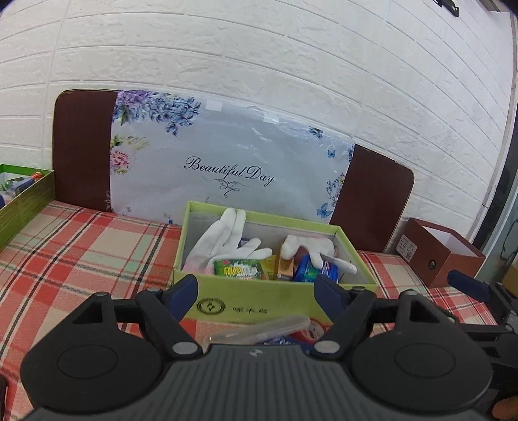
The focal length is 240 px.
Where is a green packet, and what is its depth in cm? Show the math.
Position in the image: (230, 268)
Edge pixels: (214, 269), (262, 269)
Apparent size = 262 − 214 = 48 px
True size ≈ 6.4 cm
Depth = focal length × true size ÷ apparent size = 240 × 6.4 ÷ 48 = 32.0 cm
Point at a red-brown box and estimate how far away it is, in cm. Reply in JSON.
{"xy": [432, 249], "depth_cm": 47.3}
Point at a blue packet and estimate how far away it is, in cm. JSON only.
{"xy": [306, 272], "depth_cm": 31.5}
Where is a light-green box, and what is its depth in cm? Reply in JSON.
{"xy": [232, 300], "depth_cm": 27.3}
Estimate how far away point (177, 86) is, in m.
0.380
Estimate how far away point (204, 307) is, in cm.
27.4
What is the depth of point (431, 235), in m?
0.484
